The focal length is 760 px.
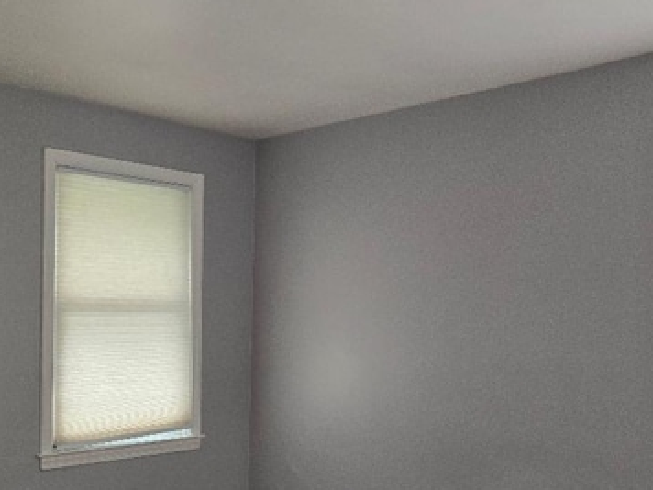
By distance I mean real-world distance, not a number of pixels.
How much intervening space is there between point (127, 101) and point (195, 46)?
86 cm

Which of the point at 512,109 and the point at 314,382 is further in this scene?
the point at 314,382

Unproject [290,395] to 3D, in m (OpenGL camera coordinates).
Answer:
(-0.20, -0.85, -4.19)

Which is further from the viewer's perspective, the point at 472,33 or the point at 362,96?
the point at 362,96

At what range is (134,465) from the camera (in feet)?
12.3

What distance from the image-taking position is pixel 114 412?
370 centimetres

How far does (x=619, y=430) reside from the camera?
3006mm

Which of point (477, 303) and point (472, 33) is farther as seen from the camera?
point (477, 303)

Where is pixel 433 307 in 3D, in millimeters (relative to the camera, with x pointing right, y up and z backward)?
(502, -301, -3623)

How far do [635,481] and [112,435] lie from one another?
2.38m

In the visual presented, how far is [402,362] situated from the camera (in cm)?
371

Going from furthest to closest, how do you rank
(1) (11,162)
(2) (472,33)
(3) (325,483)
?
1. (3) (325,483)
2. (1) (11,162)
3. (2) (472,33)

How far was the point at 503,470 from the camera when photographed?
3299mm

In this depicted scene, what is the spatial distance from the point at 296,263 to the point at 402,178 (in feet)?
2.64

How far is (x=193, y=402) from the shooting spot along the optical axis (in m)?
4.08

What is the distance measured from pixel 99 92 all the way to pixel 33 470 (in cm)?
178

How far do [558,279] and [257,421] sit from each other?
1962 mm

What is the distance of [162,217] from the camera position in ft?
13.1

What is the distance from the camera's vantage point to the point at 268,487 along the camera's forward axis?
4.23 metres

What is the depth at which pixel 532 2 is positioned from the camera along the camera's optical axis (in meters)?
2.58

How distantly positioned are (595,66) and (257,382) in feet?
7.88

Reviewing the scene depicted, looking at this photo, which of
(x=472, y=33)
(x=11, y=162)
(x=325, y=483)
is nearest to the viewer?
(x=472, y=33)

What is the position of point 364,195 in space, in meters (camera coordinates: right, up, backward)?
(0.19, 0.25, -3.96)
